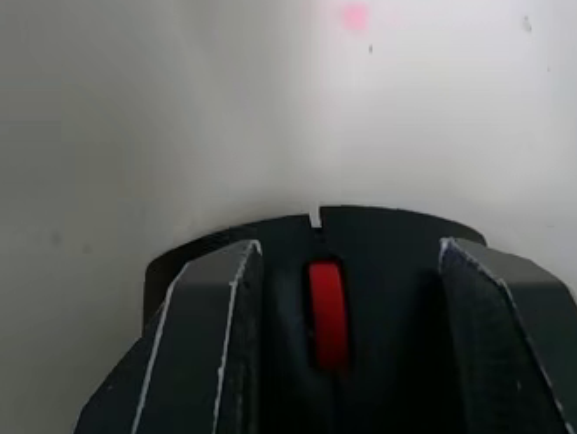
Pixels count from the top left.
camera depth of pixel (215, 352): 7 cm.
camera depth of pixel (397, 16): 14 cm.
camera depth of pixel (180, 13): 13 cm.
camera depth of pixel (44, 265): 12 cm.
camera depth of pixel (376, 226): 11 cm.
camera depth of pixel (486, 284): 8 cm.
